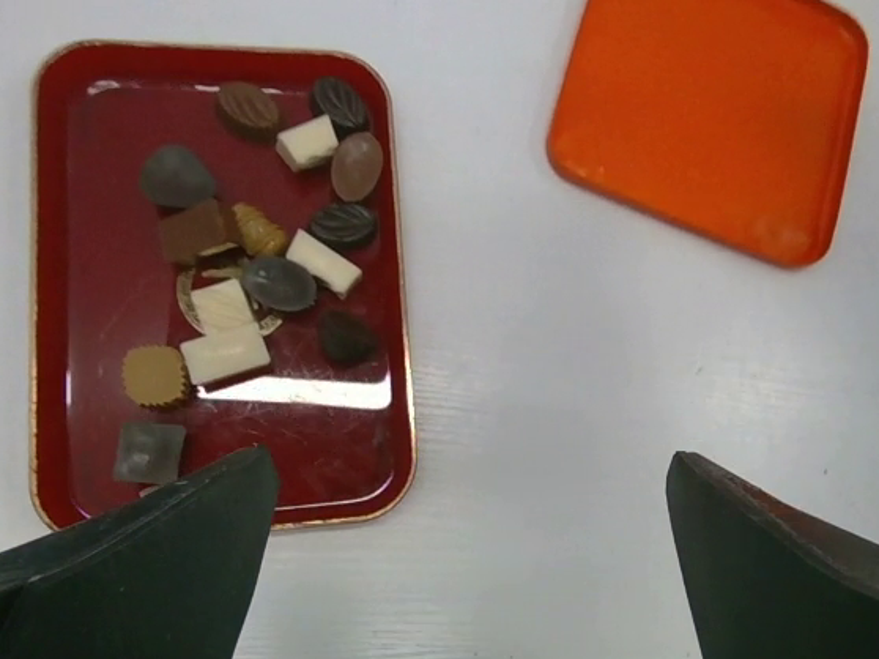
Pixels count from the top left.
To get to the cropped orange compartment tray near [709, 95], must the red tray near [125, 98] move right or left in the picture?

Right

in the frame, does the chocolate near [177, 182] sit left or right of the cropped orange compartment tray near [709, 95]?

Left

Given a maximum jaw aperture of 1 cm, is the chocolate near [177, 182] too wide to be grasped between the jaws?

Yes

